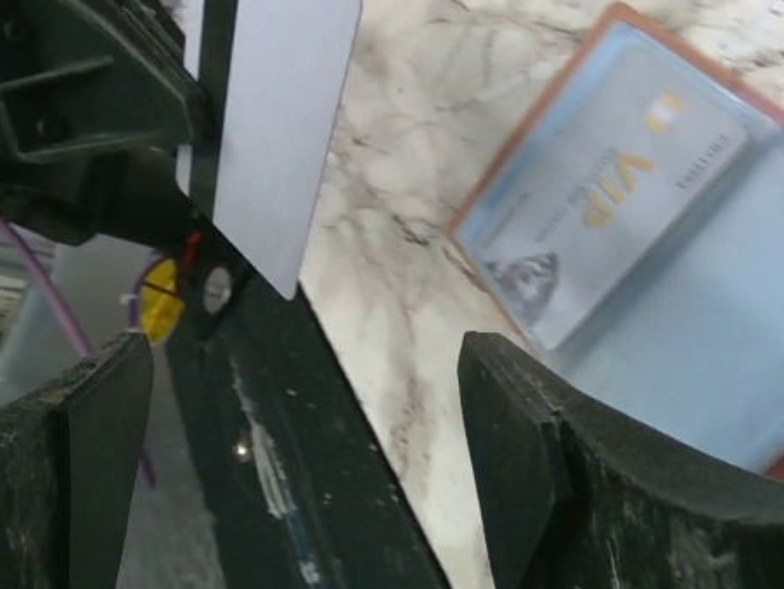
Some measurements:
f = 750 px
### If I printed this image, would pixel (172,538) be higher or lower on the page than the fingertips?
lower

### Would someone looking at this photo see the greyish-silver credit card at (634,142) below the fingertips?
no

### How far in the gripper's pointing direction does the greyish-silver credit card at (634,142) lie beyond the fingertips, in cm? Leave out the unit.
8.8

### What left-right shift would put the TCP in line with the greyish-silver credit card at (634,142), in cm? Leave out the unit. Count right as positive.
+9.6

